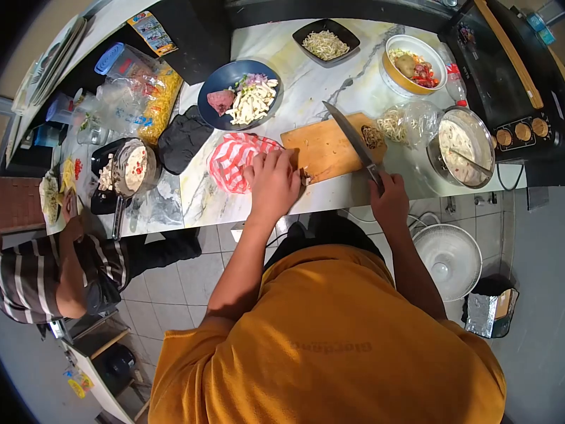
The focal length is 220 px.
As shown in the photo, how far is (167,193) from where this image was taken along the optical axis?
1.729 feet

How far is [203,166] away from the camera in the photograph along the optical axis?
0.51 m

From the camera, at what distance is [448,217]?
1285mm

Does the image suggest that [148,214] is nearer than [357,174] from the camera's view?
No

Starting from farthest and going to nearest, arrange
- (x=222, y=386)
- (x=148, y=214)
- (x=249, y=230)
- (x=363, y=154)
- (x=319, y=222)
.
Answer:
(x=319, y=222)
(x=148, y=214)
(x=363, y=154)
(x=249, y=230)
(x=222, y=386)

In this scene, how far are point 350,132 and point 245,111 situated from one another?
0.25m

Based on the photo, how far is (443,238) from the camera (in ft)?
3.13

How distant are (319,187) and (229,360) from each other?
39.5 centimetres

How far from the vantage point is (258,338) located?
8.39 inches

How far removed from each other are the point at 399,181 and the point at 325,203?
17.6 centimetres

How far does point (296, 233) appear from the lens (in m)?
1.44

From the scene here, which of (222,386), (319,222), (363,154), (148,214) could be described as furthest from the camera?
(319,222)

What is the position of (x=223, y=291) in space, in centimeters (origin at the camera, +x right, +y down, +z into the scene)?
(-10.7, 14.0, 36.2)

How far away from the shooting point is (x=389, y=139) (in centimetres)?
46.7

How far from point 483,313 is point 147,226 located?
2.16 metres

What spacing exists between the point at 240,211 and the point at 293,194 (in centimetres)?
16.7

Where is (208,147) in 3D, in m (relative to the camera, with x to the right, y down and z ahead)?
(-0.187, -0.160, 0.508)

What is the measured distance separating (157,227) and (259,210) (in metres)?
0.35

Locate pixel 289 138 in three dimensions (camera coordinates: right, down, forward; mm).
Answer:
(15, -168, 479)

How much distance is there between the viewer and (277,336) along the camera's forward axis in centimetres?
21.1

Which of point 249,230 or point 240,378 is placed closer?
point 240,378

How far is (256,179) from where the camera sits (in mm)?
400
